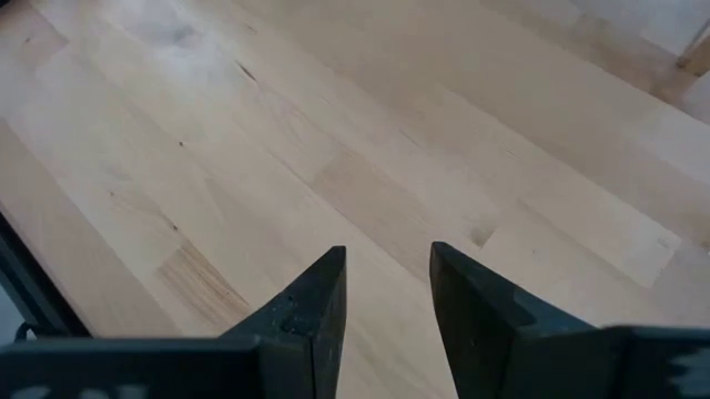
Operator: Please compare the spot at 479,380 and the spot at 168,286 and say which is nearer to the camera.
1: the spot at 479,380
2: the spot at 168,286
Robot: 1: the spot at 479,380
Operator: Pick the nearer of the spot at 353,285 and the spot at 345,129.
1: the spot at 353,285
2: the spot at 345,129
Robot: 1: the spot at 353,285
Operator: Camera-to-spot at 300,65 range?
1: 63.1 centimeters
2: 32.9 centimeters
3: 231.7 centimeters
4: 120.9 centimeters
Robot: 2: 32.9 centimeters
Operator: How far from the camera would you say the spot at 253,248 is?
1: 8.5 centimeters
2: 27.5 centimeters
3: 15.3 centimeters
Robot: 2: 27.5 centimeters
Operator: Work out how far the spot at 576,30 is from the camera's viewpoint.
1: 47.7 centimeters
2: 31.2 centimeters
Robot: 2: 31.2 centimeters
